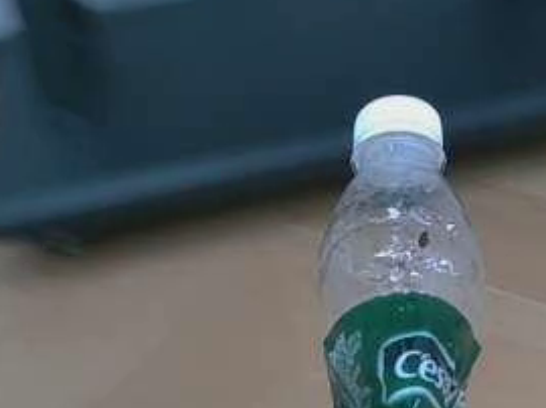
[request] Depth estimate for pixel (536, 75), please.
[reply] Approximately 0.723 m.
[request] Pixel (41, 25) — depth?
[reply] Approximately 0.718 m.
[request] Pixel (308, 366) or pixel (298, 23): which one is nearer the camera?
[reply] Pixel (308, 366).
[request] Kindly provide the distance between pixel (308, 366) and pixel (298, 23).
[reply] Approximately 0.453 m.
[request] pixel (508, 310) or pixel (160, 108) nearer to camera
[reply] Pixel (508, 310).
